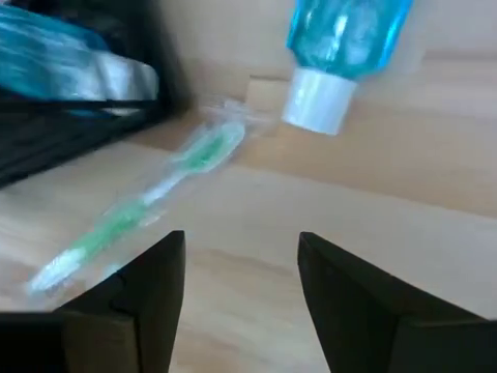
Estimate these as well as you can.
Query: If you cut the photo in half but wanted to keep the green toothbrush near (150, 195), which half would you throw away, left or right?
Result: right
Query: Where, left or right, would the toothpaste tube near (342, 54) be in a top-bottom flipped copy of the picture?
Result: right
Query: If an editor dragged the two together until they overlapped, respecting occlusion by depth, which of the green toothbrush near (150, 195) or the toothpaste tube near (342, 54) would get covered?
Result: the green toothbrush
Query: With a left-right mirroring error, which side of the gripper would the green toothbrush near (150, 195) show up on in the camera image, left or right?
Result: right
